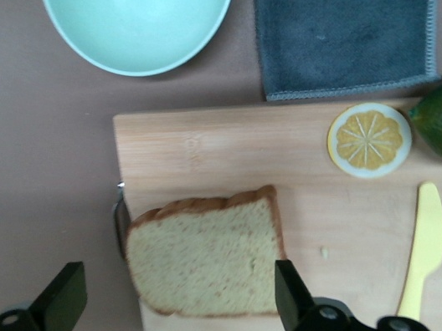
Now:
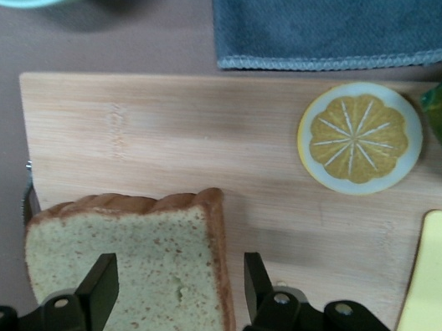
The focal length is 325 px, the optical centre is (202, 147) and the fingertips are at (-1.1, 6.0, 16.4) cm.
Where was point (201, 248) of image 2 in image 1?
[267, 228]
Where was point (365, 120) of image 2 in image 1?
[373, 127]
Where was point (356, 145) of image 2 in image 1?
[368, 144]
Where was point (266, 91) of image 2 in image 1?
[303, 114]
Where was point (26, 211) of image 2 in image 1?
[116, 221]
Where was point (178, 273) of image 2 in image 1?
[251, 249]
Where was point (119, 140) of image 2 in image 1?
[195, 157]
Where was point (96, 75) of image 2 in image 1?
[175, 112]
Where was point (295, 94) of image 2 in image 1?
[323, 114]
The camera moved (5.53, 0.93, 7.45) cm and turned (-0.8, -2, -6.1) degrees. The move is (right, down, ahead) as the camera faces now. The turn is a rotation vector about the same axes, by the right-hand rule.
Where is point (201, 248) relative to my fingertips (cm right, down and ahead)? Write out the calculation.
Match in image 1: (267, 228)
Lens distortion: small
Without the rotation = (267, 228) rotated by (0.8, 2, 6.1) degrees = (270, 231)
Shift in x = 270 - 201 = 69 px
Pixels from centre = 270 - 202 = 68 px
Depth = (focal length × move right - pixels from centre × move ahead) / shift = (325 × 5.53 - 68 × 7.45) / 69 = (1797.25 - 506.6) / 69 = 1290.65 / 69 = 18.7 cm
Right of the camera = (x - centre x) × depth / focal length = (201 - 202) × 18.7 / 325 = -0.1 cm
Down from the camera = (y - centre y) × depth / focal length = (248 - 147) × 18.7 / 325 = 5.8 cm
From the fingertips = (right, down, depth) - fingertips = (-0.1, 5.8, 18.7) - (-1.1, 6.0, 16.4) = (1.0, -0.2, 2.3) cm
Would closing now pinch that exact spot? no
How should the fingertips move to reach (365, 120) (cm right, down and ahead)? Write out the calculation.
Match in image 1: (373, 127)
Lens distortion: small, but there's too little parallax to triangulate reliably
Estimated depth ≈ 16.1 cm
Right of the camera = (x - centre x) × depth / focal length = (365 - 202) × 16.1 / 325 = 8.1 cm
Down from the camera = (y - centre y) × depth / focal length = (120 - 147) × 16.1 / 325 = -1.3 cm
From the fingertips = (right, down, depth) - fingertips = (8.1, -1.3, 16.1) - (-1.1, 6.0, 16.4) = (9.2, -7.3, -0.3) cm
Would closing now pinch that exact spot? no
